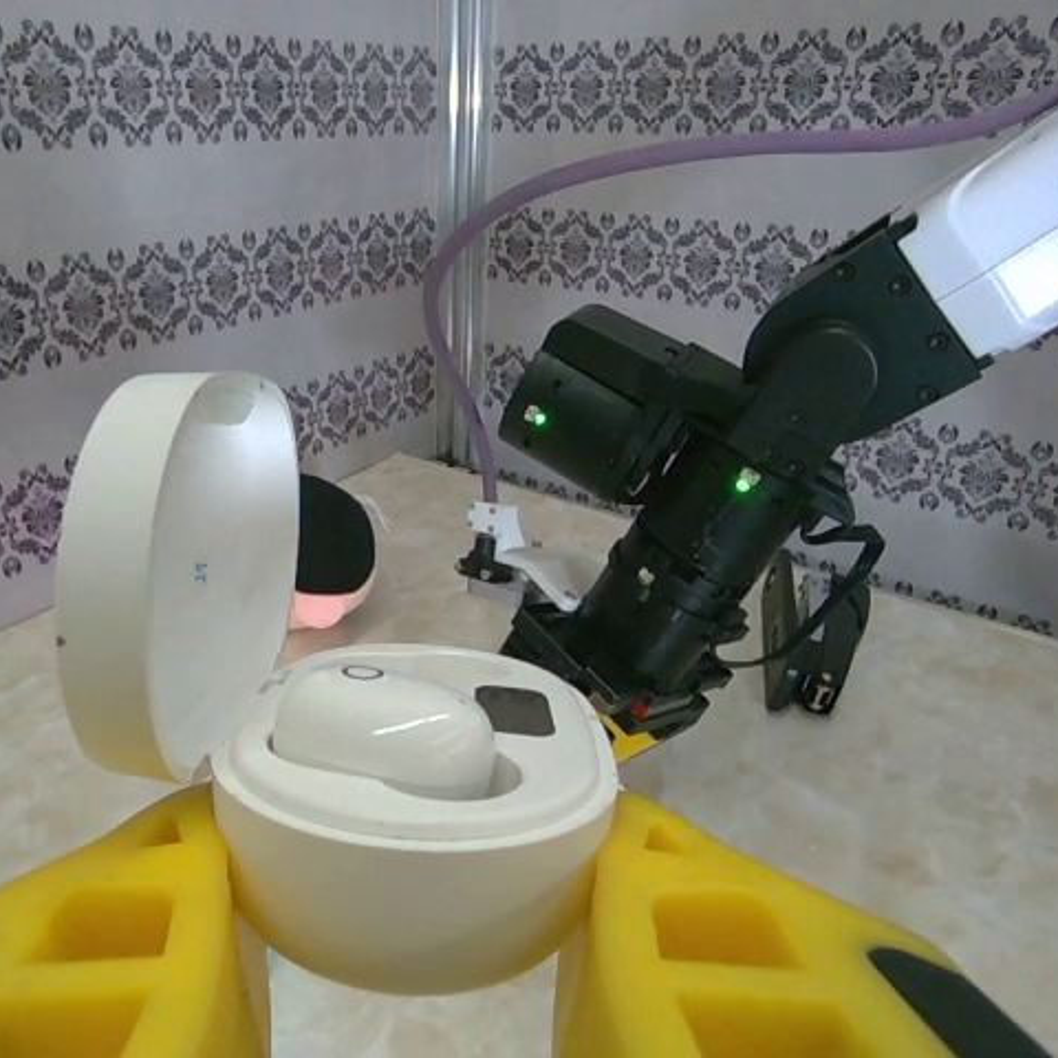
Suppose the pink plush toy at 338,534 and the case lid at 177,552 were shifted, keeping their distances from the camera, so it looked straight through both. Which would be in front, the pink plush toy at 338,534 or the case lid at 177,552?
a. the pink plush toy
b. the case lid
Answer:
b
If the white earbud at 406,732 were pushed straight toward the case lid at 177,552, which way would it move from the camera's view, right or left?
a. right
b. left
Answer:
b
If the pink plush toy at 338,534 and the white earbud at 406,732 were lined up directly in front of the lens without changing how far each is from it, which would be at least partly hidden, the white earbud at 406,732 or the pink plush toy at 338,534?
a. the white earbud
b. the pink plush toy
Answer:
b
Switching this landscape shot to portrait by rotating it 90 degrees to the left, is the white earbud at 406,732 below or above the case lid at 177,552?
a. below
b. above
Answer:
b
